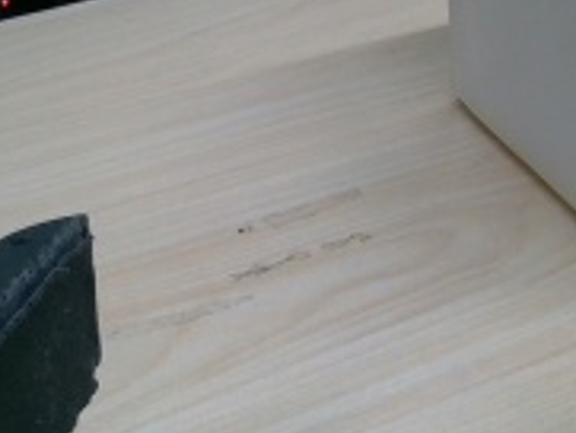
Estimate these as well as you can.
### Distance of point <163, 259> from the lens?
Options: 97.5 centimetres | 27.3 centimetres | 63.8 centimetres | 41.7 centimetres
27.3 centimetres

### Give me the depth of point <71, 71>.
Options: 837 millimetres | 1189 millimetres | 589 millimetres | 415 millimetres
415 millimetres

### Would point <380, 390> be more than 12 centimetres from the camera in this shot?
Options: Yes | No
Yes

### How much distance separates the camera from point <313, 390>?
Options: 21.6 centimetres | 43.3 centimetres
21.6 centimetres

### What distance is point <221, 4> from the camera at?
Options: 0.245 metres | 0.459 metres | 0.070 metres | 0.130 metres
0.459 metres

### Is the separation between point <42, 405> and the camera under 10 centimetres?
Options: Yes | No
Yes

